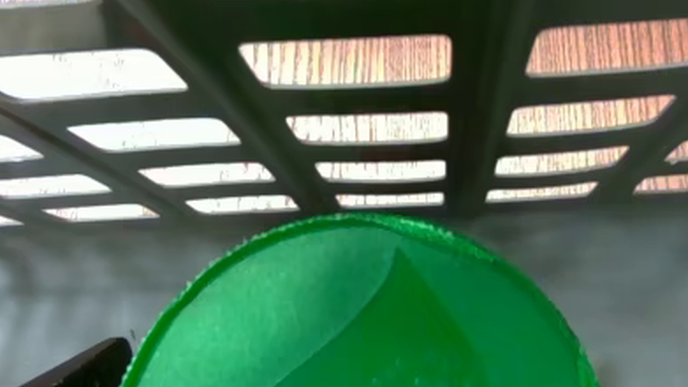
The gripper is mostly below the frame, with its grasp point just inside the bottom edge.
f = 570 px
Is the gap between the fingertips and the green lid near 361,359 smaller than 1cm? Nope.
